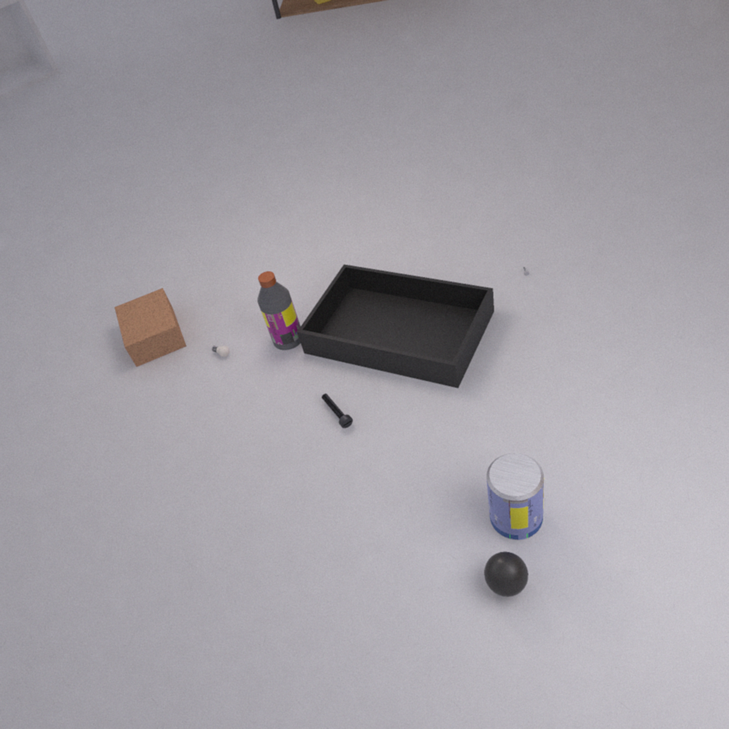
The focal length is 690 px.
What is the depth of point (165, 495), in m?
1.124
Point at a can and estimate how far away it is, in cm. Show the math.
Position in the image: (515, 496)
Endpoints: (488, 496), (543, 496)
Size in the image = 543 - 488 = 55 px
Real size ≈ 7.1 cm
Distance = focal length × real size / size in the image = 690 × 7.1 / 55 = 89.1 cm
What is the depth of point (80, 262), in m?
1.637
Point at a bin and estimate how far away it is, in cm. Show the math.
Position in the image: (399, 324)
Endpoints: (317, 302), (480, 339)
Size in the image = √((480 - 317)² + (339 - 302)²) = 167 px
Real size ≈ 31.4 cm
Distance = focal length × real size / size in the image = 690 × 31.4 / 167 = 129.7 cm
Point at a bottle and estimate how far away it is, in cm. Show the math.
Position in the image: (278, 312)
Endpoints: (262, 316), (293, 304)
Size in the image = √((293 - 262)² + (316 - 304)²) = 33 px
Real size ≈ 5.9 cm
Distance = focal length × real size / size in the image = 690 × 5.9 / 33 = 123.4 cm
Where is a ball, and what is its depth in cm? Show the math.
Position in the image: (506, 574)
Endpoints: (484, 574), (528, 574)
Size in the image = 528 - 484 = 44 px
Real size ≈ 5.5 cm
Distance = focal length × real size / size in the image = 690 × 5.5 / 44 = 86.2 cm
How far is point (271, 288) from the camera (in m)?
1.221
